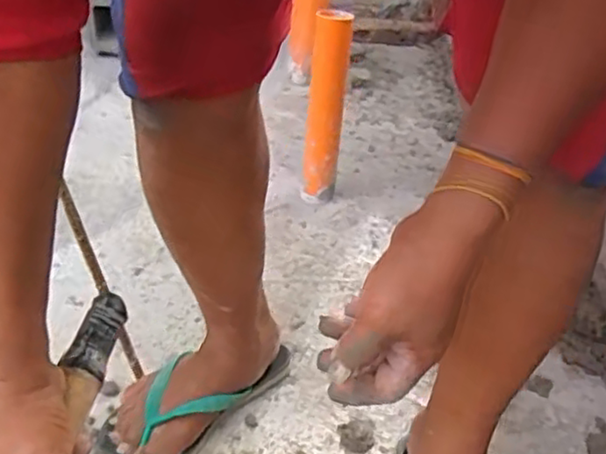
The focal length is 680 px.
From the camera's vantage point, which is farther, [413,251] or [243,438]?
[243,438]

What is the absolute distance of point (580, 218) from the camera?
48.5 centimetres

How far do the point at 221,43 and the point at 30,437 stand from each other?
11.56 inches

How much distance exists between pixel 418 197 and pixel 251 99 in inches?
27.51

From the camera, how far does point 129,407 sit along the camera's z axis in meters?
0.74

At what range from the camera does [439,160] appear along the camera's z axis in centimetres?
133.7

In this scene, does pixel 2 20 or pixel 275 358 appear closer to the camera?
pixel 2 20

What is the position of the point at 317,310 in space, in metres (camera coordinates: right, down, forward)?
(0.021, 0.115, 0.941)

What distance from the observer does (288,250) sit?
3.420 feet

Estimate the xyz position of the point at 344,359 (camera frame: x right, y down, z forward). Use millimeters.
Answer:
(26, 84, 433)

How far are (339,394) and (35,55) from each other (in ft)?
0.95

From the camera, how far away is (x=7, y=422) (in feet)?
1.30

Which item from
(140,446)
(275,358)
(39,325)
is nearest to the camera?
(39,325)

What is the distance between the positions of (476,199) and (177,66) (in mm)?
240

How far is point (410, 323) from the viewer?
16.09 inches

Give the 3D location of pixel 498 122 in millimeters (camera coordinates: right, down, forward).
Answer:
(112, -60, 389)

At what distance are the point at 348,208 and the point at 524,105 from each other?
30.97 inches

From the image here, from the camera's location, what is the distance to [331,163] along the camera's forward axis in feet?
3.69

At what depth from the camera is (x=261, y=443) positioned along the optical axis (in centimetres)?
75.6

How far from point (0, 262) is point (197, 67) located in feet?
0.67

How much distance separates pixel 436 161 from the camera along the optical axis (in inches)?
52.20

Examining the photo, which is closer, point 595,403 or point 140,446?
point 140,446

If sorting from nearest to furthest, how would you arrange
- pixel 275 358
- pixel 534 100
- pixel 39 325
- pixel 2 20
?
pixel 2 20, pixel 534 100, pixel 39 325, pixel 275 358
